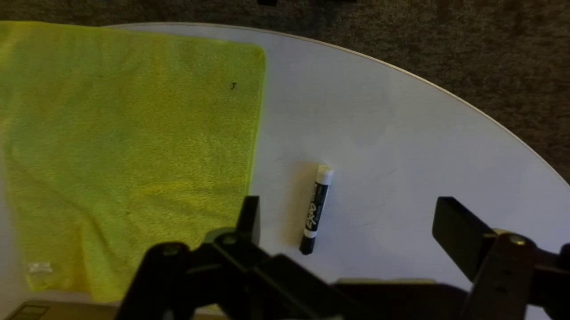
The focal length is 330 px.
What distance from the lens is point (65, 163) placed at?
0.406 meters

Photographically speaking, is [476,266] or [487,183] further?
[487,183]

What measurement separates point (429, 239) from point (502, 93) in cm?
93.6

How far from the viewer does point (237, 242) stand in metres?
0.114

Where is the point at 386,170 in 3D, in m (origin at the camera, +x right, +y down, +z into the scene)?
(0.119, 0.010, 0.389)

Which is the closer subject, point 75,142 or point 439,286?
point 439,286

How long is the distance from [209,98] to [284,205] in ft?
0.518

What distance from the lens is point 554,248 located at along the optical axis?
41.0cm

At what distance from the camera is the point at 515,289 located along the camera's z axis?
0.085 meters

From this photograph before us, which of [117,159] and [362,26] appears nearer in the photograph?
[117,159]

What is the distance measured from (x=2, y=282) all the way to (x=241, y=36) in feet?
1.631

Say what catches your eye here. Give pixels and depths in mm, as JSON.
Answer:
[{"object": "yellow towel", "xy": [147, 142], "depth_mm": 392}, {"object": "white table", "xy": [383, 129], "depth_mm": 373}, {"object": "Expo marker", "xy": [316, 208], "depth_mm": 391}]

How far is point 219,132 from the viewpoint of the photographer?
38.2 centimetres

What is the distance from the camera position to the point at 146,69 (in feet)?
1.195

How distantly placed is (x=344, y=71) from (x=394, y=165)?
125mm

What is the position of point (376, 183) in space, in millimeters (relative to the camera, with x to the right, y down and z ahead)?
(109, 27, 396)

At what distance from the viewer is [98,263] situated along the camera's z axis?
451mm

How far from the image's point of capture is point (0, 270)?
471 mm
